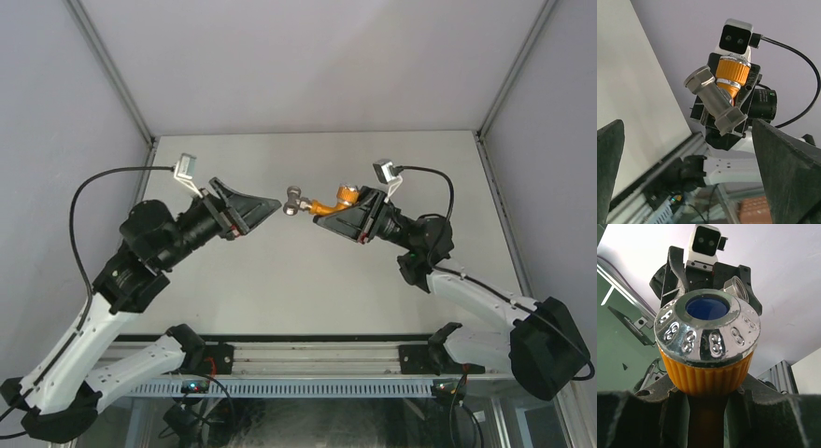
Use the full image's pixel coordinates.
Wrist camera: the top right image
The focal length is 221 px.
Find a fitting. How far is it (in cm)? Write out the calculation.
Pixel: (715, 102)
Edge pixels: (692, 72), (735, 127)
Size in pixels = sqrt((735 - 692)**2 + (127 - 72)**2) = 70 px
Actual size ~ 5.2 cm
Distance from the camera = focal length * actual size / size in pixels = 221 * 5.2 / 70 = 16.4 cm
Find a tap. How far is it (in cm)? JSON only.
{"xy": [732, 74], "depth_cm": 25.3}
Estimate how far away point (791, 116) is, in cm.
77.3
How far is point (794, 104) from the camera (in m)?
0.761
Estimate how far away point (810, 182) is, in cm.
7.7
